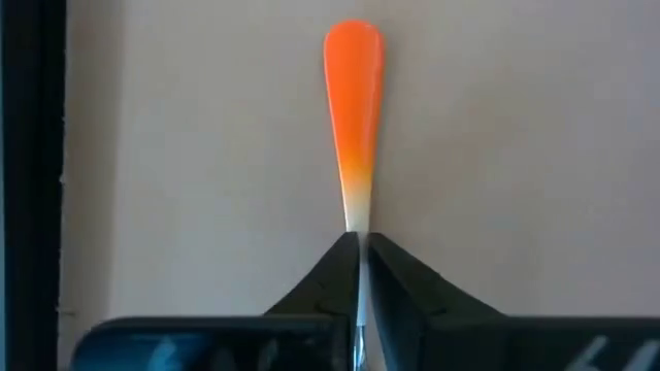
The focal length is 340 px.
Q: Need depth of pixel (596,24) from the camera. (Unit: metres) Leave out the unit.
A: 0.093
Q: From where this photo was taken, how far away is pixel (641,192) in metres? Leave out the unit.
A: 0.104
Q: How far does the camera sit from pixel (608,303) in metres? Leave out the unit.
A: 0.113
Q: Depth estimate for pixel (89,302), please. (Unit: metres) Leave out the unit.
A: 0.106
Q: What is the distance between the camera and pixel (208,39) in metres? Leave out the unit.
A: 0.090
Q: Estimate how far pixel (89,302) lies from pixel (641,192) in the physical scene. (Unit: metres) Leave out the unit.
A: 0.179
